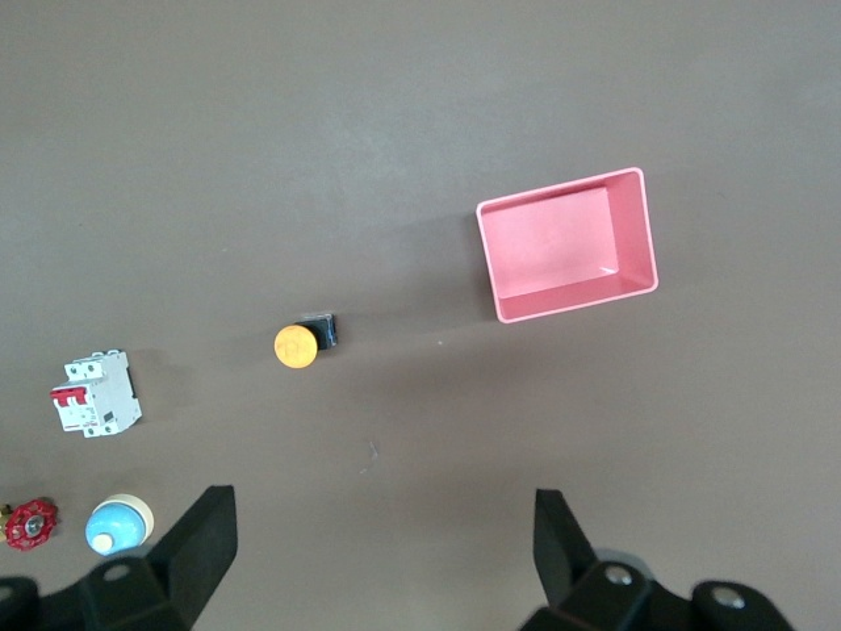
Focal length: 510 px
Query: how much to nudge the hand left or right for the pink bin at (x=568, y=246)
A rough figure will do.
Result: Maybe 16 cm right.
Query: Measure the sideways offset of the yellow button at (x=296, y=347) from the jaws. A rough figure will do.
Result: Probably 10 cm left.
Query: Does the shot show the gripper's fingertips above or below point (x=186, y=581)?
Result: In the shot, the gripper's fingertips are above point (x=186, y=581).
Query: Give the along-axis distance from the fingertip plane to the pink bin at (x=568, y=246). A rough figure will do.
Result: About 36 cm, forward only.
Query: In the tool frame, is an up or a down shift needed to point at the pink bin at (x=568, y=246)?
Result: Shift up.
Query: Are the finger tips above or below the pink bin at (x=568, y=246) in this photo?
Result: The finger tips appear below the pink bin at (x=568, y=246) in the photo.
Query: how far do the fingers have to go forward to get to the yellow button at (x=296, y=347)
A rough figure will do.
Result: 28 cm more.
